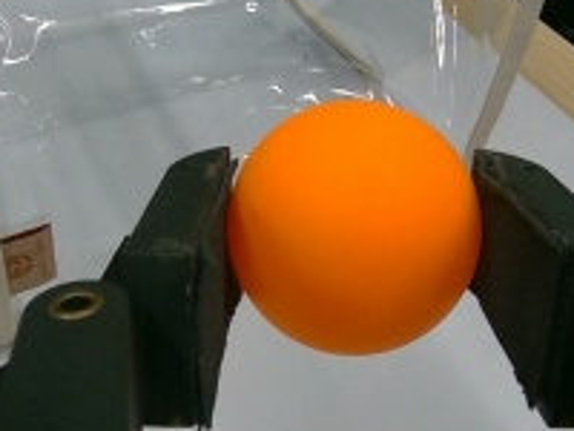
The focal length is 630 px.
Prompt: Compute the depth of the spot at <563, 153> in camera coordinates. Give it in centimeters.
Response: 36.3 cm.

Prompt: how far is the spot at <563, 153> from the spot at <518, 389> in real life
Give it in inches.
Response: 6.3 in.

